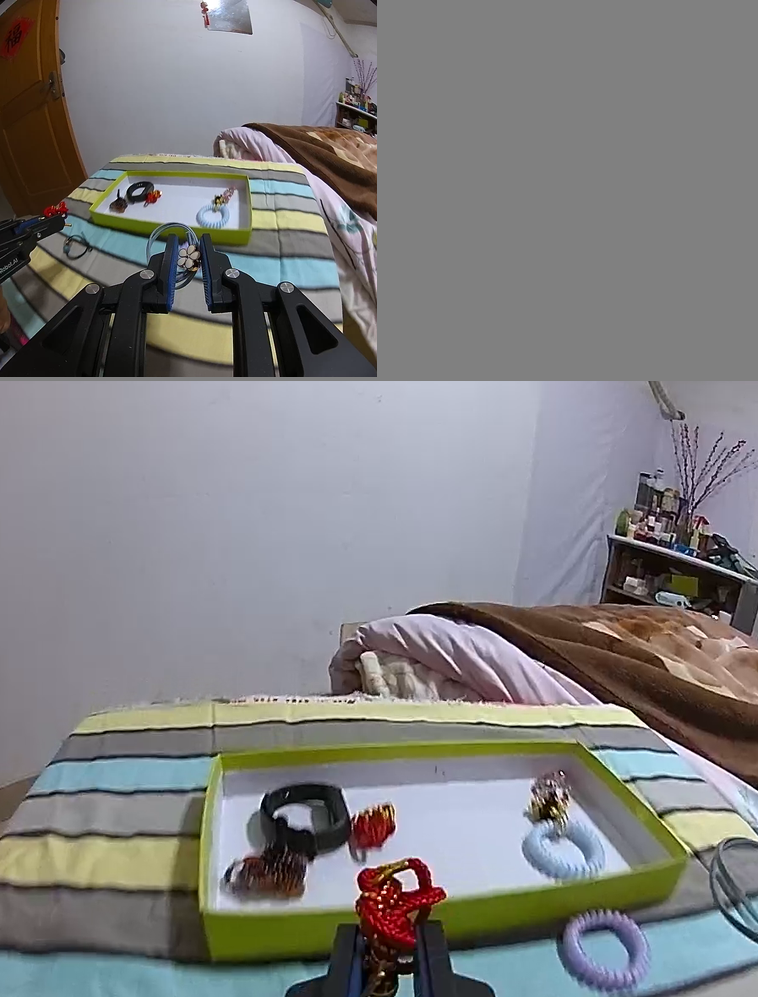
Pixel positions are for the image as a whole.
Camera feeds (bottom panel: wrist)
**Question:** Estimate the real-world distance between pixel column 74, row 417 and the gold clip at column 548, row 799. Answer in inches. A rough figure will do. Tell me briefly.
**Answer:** Straight line: 47 in.

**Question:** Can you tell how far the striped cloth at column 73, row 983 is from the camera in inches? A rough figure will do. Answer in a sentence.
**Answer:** It's about 7 in away.

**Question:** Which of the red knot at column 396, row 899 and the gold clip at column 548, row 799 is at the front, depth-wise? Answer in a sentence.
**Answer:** The red knot is closer to the camera.

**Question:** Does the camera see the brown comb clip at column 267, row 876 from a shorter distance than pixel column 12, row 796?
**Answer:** yes

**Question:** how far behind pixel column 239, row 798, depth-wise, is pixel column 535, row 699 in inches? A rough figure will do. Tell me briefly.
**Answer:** Approximately 12 in.

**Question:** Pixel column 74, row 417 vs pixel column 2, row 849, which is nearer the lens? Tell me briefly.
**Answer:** Closer: pixel column 2, row 849

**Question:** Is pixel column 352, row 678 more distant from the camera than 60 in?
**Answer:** no

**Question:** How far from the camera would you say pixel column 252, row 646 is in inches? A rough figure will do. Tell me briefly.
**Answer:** Close to 55 in.

